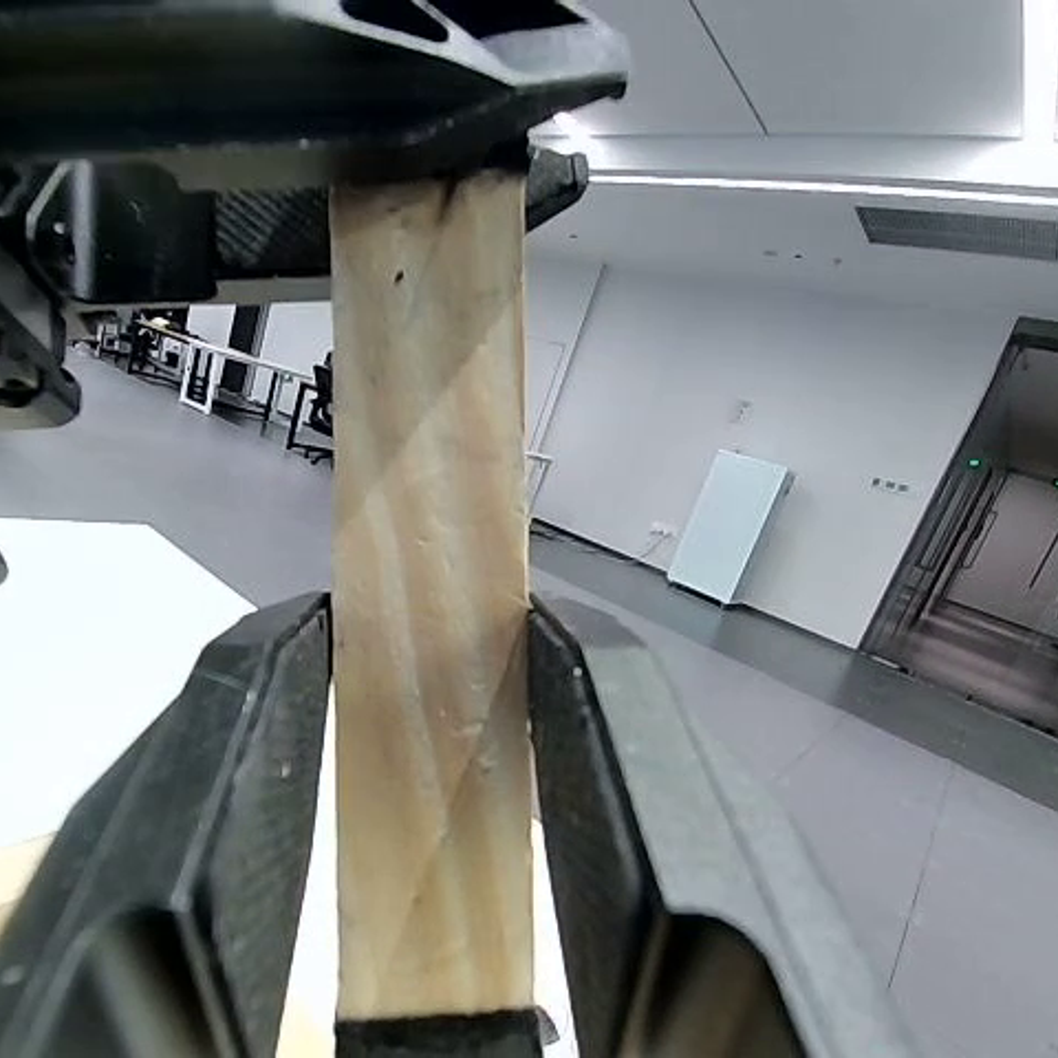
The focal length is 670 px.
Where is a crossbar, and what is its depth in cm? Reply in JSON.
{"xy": [430, 508], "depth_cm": 9.7}
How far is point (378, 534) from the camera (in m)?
0.097
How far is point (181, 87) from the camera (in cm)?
7.3
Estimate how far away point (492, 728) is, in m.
0.095
